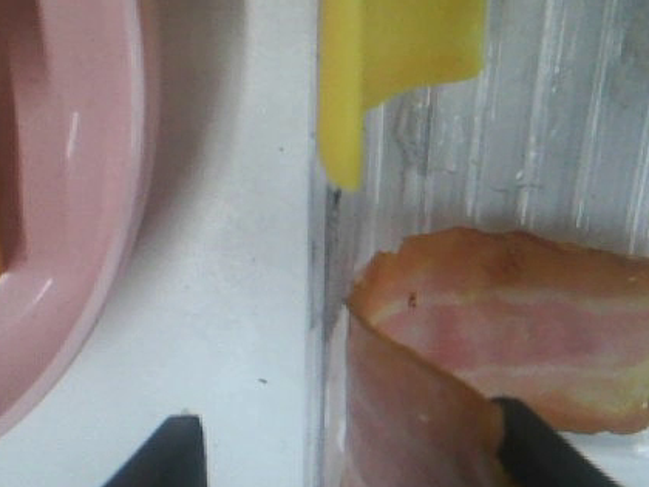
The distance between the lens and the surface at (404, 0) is 12.6 centimeters.
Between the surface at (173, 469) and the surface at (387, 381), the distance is 3.3 centimeters.
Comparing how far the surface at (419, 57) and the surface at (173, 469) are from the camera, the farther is the surface at (419, 57).
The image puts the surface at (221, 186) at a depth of 17.1 centimeters.
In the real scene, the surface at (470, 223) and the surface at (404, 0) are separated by 5.3 centimeters, point to point.
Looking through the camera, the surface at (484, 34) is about 15.1 centimeters away.
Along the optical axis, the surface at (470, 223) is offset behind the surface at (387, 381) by 4.9 centimeters.
